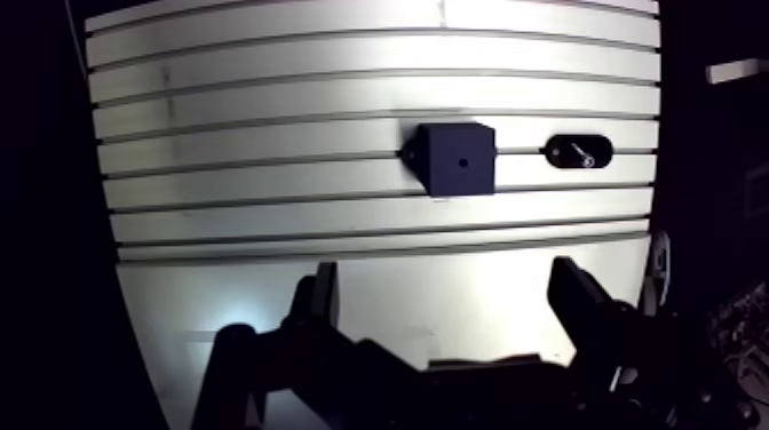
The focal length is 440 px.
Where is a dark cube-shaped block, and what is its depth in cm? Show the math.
Location: (450, 151)
Edge pixels: (447, 124), (449, 196)
Size in the image = sqrt((449 - 447)^2 + (196 - 124)^2) = 72 px
Physical size ≈ 7.9 cm
Depth = focal length * physical size / size in the image = 440 * 7.9 / 72 = 48.3 cm
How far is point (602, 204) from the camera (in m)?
0.56
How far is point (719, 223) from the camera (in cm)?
161.5
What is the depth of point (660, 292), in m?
0.58
